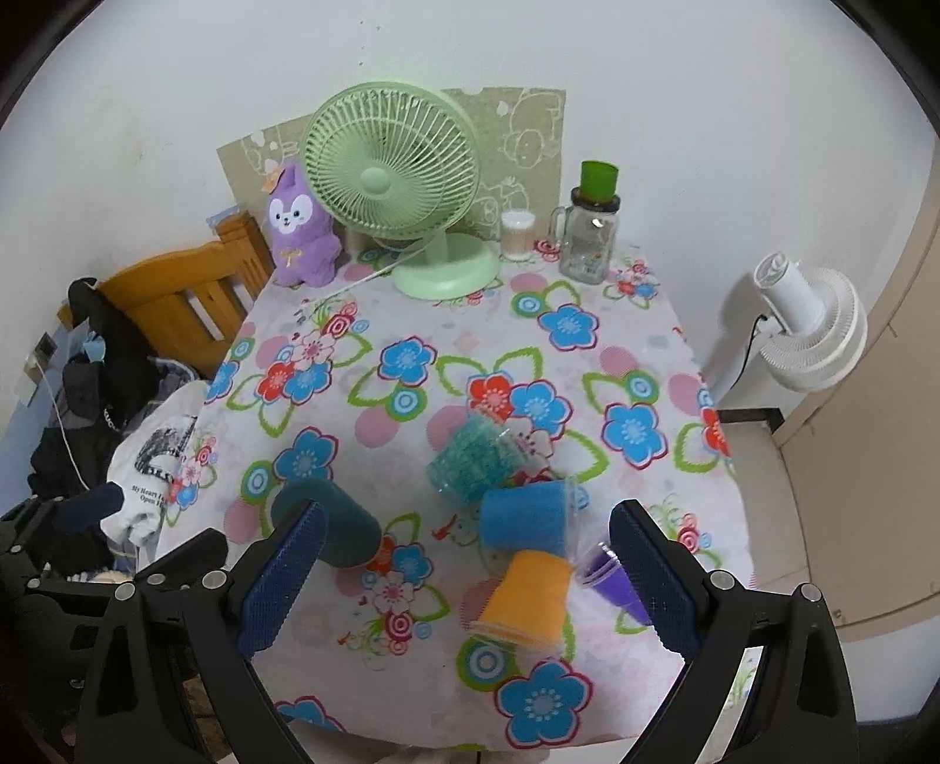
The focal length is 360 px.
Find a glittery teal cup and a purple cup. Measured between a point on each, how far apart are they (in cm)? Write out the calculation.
Glittery teal cup: pixel (481, 457), depth ≈ 30.9 cm
Purple cup: pixel (602, 574), depth ≈ 24.1 cm
Difference across the image ≈ 12.4 cm
Depth difference = 30.9 − 24.1 = 6.8 cm
Distance = √(difference across the image² + depth difference²) = √(12.4² + 6.8²) = 14.1 cm
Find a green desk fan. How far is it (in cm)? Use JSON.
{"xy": [389, 152], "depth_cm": 29.9}
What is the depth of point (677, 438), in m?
0.367
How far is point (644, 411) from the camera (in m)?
0.391
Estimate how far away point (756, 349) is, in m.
0.584
